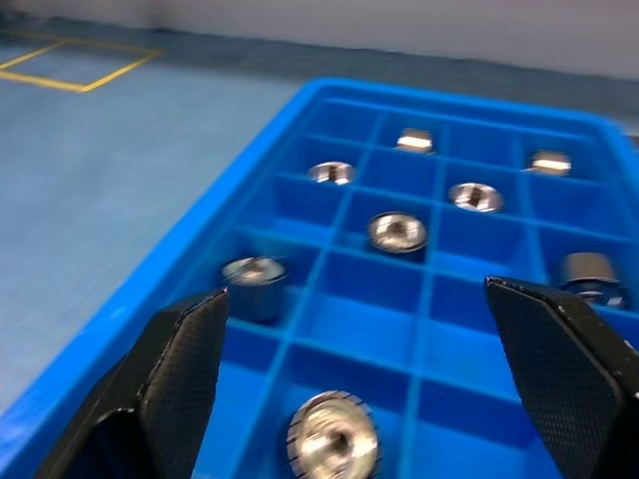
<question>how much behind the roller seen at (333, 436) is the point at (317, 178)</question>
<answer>Approximately 4.7 inches.</answer>
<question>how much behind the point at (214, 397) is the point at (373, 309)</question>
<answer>Approximately 4.9 inches.</answer>
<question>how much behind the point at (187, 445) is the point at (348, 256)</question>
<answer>Approximately 5.1 inches.</answer>
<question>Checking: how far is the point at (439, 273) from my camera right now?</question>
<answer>The camera is 7.6 inches from the point at (439, 273).</answer>
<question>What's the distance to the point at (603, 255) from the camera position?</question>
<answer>About 7.8 inches.</answer>
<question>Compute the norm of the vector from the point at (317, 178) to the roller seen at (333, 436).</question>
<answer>Best guess: 6.6 inches.</answer>
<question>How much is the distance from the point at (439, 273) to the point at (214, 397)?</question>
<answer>Close to 5.2 inches.</answer>
